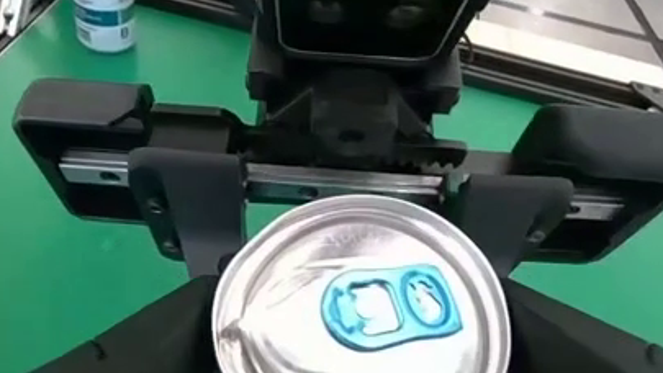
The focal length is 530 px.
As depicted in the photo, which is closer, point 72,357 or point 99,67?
point 72,357

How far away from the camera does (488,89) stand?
631mm

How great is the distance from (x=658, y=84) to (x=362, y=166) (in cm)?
69.3

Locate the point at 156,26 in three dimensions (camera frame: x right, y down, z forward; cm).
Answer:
(-19.3, -17.5, 57.9)

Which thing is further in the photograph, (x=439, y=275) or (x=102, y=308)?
(x=102, y=308)

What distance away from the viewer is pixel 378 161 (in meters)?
0.16

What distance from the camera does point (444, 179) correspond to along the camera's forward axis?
0.16m

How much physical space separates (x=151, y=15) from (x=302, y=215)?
0.57 m

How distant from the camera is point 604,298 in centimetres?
45.0

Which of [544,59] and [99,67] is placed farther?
[544,59]

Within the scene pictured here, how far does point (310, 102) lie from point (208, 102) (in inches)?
15.02

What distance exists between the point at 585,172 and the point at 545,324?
7.4 cm

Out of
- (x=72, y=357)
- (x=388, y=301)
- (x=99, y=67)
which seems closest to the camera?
(x=72, y=357)

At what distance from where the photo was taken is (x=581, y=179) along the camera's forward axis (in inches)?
5.87

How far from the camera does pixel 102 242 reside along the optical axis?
378 millimetres

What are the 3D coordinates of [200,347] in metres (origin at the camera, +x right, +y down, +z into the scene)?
(-0.022, 0.028, 0.089)

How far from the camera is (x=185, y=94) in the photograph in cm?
51.3

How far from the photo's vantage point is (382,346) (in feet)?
0.28

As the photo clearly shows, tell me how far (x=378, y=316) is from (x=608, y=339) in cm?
3.4

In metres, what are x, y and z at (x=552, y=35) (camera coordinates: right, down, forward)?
(1.111, -0.762, 2.750)

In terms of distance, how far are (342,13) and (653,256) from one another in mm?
486

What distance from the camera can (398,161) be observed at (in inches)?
6.38

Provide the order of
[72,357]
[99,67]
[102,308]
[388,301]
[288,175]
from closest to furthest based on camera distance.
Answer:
[72,357] → [388,301] → [288,175] → [102,308] → [99,67]
